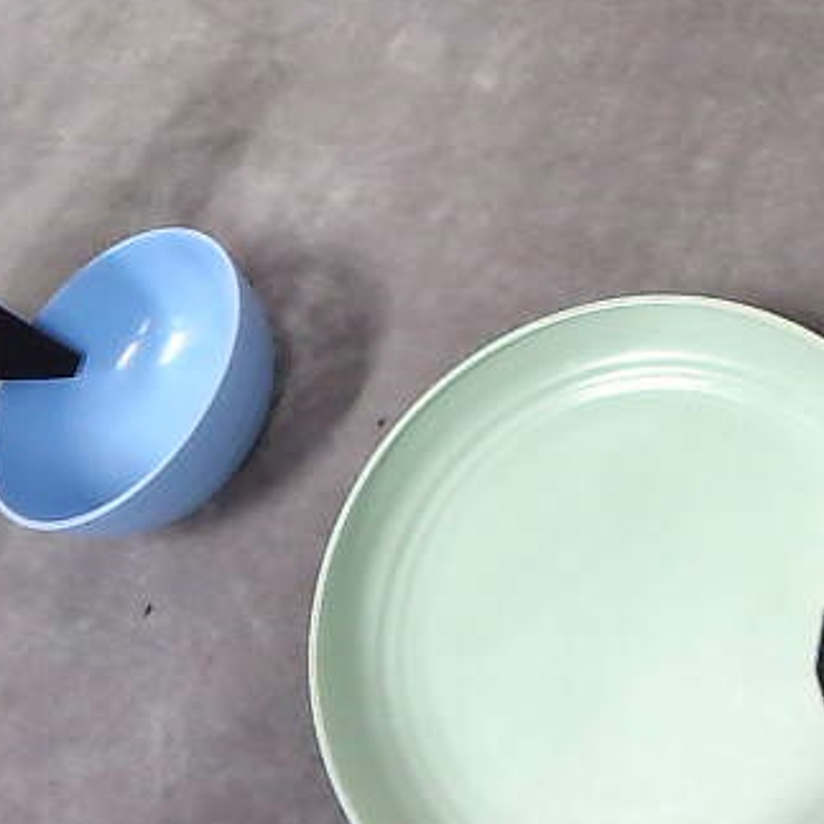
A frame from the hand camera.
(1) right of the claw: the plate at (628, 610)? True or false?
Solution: true
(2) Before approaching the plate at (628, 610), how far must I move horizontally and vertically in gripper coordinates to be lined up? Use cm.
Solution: Move 7.1 centimetres right and 12.4 centimetres down.
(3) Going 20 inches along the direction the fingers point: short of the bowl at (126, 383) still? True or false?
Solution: false
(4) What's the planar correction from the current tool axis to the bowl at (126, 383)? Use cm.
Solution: Go 12.0 centimetres left and 12.0 centimetres down.
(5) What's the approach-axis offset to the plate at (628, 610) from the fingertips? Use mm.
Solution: 196 millimetres from the fingertips.
